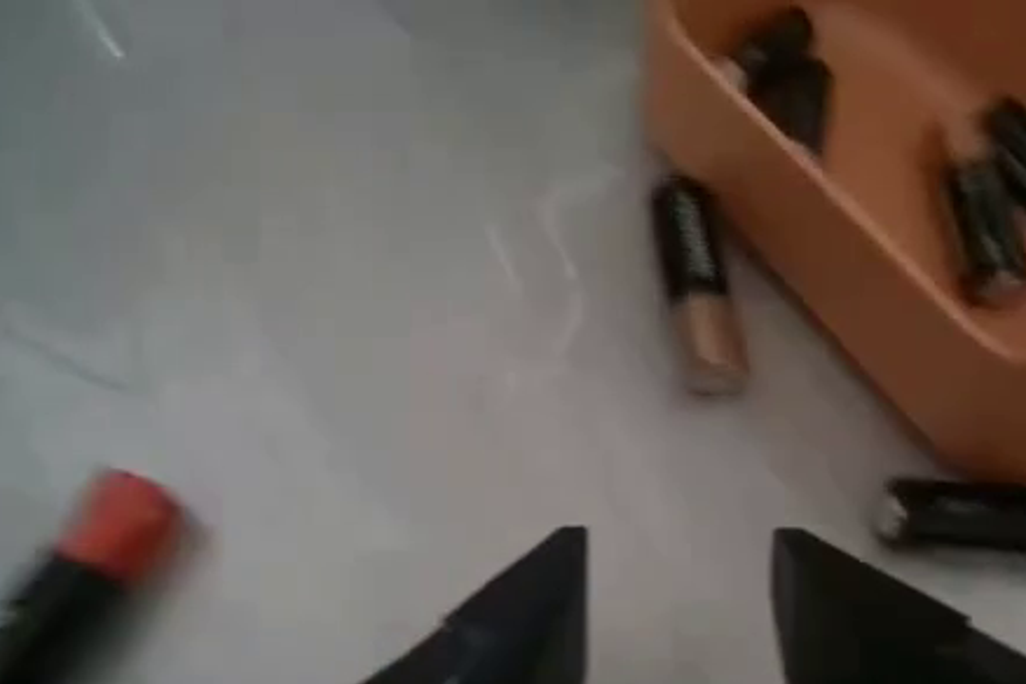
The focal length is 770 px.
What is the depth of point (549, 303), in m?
0.167
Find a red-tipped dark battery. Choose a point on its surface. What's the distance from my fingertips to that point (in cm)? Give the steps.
Where the fingertips would meet: pixel (676, 555), depth ≈ 10.9 cm
Red-tipped dark battery: pixel (59, 586), depth ≈ 11.8 cm
Ahead = object depth − fingertip depth = 11.8 − 10.9 = 0.9 cm
Right of the fingertips ≈ -9.5 cm
Down from the fingertips ≈ 0.7 cm
Straight-line distance = √(ahead² + right² + down²) = √(0.9² + (-9.5)² + 0.7²) = 9.6 cm
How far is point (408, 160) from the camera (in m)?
0.182
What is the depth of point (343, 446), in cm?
14.7
